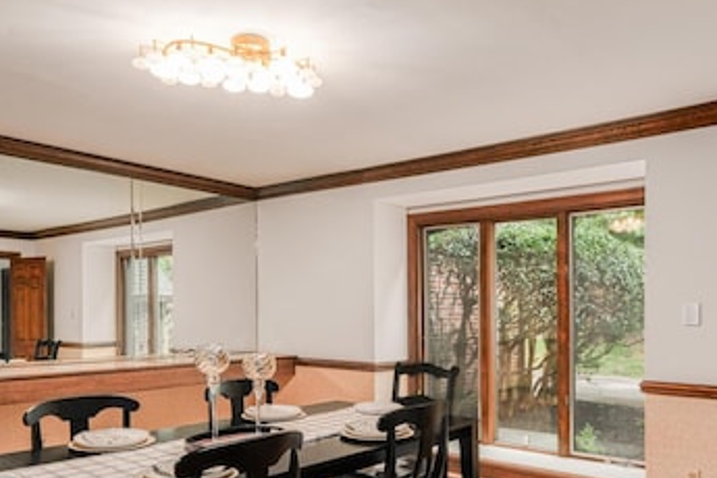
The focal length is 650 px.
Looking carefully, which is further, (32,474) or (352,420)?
(352,420)

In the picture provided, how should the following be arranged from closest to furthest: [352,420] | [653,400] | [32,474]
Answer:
1. [32,474]
2. [352,420]
3. [653,400]

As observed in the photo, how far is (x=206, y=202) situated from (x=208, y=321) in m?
0.97

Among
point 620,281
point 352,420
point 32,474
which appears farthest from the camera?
point 620,281

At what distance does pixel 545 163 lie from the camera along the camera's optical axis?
4.13m

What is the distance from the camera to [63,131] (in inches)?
150

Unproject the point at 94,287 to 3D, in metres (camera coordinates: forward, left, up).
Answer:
(4.65, 1.93, -0.37)

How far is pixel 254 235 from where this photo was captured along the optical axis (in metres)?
5.62

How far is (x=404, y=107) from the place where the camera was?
3511 millimetres

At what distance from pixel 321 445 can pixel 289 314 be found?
2788 millimetres

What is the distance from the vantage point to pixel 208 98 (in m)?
3.34

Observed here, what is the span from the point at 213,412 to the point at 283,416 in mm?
466

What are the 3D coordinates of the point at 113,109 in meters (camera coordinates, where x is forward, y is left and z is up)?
(3.44, 1.29, 0.67)

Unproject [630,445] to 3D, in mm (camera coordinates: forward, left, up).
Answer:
(4165, -1764, -1353)

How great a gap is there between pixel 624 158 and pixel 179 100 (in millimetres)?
2471

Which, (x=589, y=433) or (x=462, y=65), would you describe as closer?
(x=462, y=65)

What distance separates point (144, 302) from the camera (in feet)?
15.9

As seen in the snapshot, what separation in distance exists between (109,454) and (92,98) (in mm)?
1794

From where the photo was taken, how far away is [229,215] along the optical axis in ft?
18.0

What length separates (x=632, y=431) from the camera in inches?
164

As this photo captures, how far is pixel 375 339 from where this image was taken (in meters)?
4.81

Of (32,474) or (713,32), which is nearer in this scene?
(32,474)

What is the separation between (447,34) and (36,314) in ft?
10.8
